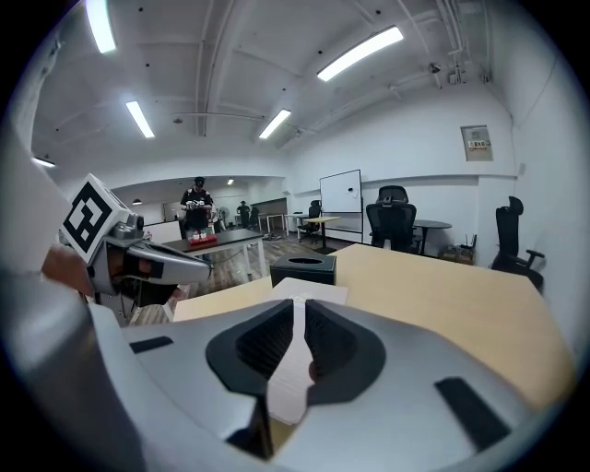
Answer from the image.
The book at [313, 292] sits 0.30 metres from the camera.
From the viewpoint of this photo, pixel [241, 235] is 1.51 metres away.
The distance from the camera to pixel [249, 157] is 3.93 metres.
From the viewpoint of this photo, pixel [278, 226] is 6.37 metres away.
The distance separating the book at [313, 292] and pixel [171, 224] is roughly 4.04 metres.
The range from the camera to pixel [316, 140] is 3.45 metres.
